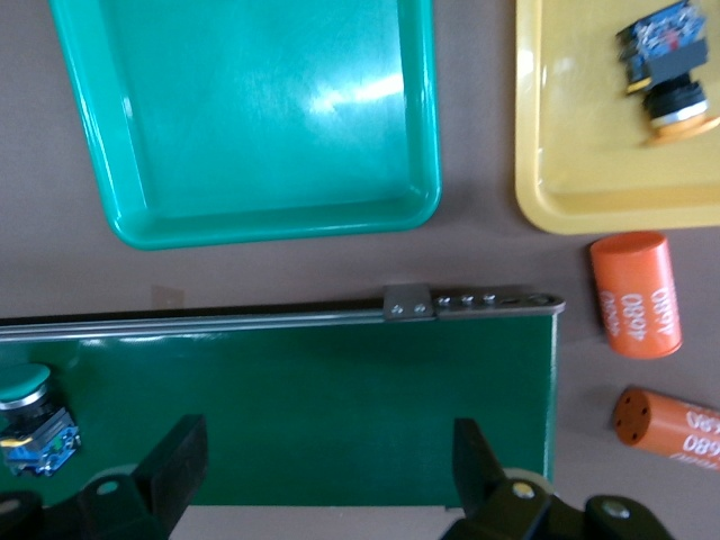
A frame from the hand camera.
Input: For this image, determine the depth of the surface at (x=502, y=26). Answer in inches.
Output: It's roughly 11.3 in from the lens.
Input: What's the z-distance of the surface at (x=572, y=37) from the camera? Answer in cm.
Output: Roughly 28.5 cm.
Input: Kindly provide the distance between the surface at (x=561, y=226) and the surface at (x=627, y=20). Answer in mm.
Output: I'd say 138 mm.
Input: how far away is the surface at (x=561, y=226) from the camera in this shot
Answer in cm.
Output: It's roughly 29.7 cm from the lens.
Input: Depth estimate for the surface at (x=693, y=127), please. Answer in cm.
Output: Roughly 27.4 cm.
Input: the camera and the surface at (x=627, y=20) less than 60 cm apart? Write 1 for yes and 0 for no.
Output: 1
